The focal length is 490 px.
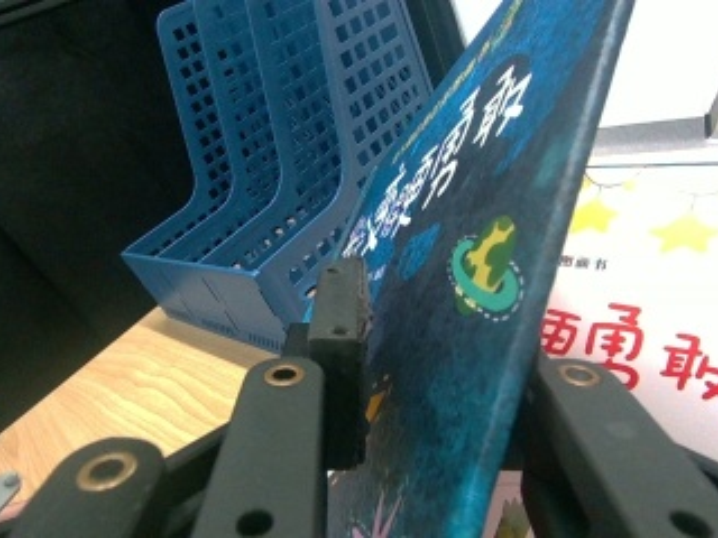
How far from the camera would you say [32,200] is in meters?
1.17

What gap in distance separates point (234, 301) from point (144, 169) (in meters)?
1.09

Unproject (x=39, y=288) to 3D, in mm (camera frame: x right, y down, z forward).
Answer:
(-790, 47, 1195)

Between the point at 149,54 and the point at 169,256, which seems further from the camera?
the point at 149,54

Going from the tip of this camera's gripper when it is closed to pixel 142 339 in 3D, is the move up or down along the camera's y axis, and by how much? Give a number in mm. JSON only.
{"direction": "down", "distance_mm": 72}

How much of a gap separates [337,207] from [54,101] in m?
1.12

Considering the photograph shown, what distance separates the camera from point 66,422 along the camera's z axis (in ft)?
1.56

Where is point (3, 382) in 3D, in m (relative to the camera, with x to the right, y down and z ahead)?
(-0.850, 0.271, 1.154)

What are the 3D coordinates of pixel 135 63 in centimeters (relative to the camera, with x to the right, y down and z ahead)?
(-58.9, -54.2, 127.8)

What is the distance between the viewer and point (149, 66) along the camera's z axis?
1.30 m

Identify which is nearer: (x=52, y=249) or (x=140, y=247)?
(x=140, y=247)

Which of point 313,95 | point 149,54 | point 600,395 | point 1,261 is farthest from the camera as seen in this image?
point 149,54

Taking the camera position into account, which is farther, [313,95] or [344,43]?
[313,95]

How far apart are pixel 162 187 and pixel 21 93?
385 mm

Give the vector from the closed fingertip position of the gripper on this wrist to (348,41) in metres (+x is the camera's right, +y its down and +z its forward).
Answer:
(-0.017, -0.194, 0.282)

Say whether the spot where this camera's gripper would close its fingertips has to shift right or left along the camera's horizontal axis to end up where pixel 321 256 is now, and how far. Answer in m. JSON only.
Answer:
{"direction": "left", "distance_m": 0.039}

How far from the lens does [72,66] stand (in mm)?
1189

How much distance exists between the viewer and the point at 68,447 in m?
0.43

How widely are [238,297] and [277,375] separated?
32.6 cm

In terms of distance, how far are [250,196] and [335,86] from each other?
19.6 centimetres

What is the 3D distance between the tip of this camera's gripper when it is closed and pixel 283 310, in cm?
26.7

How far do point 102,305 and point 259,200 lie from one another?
3.184 ft

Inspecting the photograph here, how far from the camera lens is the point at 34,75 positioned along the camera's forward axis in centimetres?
114.3

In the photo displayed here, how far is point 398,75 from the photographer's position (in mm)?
439

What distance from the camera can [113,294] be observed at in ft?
4.34

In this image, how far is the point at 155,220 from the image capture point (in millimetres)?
1385

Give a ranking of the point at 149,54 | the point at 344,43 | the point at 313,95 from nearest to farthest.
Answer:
the point at 344,43
the point at 313,95
the point at 149,54
